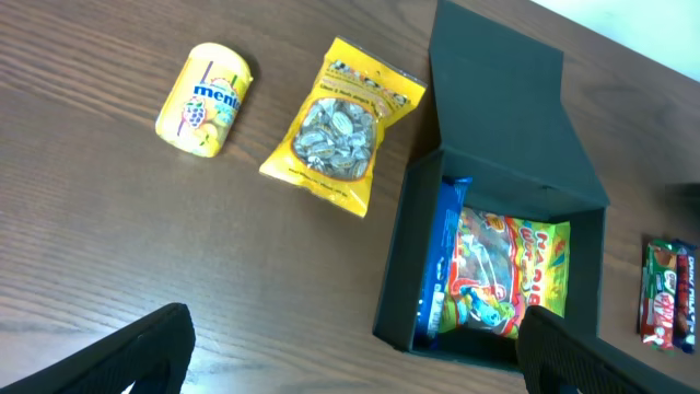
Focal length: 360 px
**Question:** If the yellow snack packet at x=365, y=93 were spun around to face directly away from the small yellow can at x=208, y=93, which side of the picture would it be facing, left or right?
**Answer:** right

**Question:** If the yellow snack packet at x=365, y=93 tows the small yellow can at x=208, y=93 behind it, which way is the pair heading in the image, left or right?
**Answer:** right

